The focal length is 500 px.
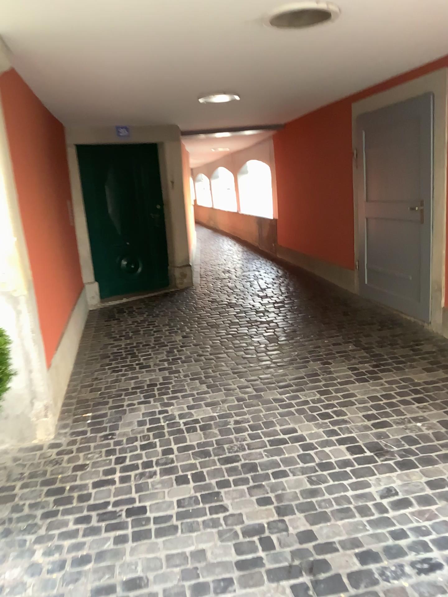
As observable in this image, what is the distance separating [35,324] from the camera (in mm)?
2857

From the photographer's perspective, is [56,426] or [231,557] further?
[56,426]

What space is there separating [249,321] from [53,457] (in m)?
2.55

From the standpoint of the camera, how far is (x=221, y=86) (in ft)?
13.2

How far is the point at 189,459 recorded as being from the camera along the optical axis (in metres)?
2.58

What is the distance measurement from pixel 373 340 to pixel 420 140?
5.48 ft

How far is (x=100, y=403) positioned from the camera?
3.31 meters

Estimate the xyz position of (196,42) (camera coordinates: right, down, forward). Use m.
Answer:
(-0.16, -1.41, 2.75)

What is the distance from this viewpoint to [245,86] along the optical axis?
4.14 metres

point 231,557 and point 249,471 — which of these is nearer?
point 231,557

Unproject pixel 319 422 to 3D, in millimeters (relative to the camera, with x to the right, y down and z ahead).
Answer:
(543, 719, 2854)

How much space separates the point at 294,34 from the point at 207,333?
262cm

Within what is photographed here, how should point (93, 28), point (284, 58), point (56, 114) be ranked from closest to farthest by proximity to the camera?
point (93, 28) → point (284, 58) → point (56, 114)

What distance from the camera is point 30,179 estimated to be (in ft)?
10.4

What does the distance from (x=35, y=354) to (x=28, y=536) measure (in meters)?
1.05

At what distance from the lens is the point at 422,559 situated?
1.83 m

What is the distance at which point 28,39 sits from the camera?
2479mm

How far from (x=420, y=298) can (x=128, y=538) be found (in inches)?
126

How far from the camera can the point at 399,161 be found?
4.37 meters

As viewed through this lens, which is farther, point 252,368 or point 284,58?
point 252,368

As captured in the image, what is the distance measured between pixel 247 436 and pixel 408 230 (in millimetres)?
2549

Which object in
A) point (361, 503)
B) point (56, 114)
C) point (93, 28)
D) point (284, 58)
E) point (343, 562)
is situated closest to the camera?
point (343, 562)

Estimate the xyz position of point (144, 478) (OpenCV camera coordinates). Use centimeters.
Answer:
(-39, 89, 245)
